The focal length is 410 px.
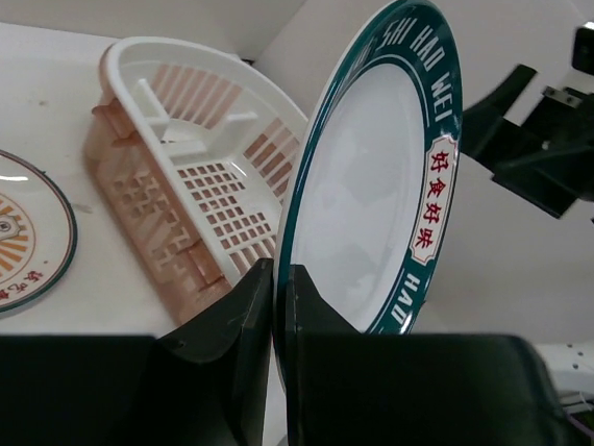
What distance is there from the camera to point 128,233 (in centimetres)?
51.5

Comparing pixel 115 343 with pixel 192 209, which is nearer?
pixel 115 343

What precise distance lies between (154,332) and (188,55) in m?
0.37

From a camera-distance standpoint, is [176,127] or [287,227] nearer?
[287,227]

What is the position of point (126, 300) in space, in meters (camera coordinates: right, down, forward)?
(-0.202, 0.092, 0.482)

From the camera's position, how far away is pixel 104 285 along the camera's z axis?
475 millimetres

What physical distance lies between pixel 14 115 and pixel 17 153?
0.06 m

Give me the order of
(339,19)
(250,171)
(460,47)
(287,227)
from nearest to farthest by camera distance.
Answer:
1. (287,227)
2. (250,171)
3. (460,47)
4. (339,19)

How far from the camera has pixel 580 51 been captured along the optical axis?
368 mm

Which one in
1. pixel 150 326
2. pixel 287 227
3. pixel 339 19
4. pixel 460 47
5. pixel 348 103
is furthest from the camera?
pixel 339 19

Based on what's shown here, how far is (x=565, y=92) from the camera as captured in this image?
0.38m

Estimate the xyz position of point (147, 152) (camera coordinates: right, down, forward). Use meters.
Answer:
(-0.152, -0.071, 0.414)

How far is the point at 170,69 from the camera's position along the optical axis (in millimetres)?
563

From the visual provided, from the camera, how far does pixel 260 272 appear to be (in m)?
0.13

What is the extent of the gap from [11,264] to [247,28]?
2.364 ft

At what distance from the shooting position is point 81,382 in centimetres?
3.1

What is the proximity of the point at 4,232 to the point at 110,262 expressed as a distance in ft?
0.37

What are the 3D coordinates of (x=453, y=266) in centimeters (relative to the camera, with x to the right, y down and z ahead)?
(34.3, 9.5, 89.3)

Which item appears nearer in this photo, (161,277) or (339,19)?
(161,277)

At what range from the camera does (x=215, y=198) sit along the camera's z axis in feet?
2.15

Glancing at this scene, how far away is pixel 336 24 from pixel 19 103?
2.177ft

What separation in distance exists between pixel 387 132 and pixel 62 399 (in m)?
0.21

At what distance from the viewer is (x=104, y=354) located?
1.29 inches
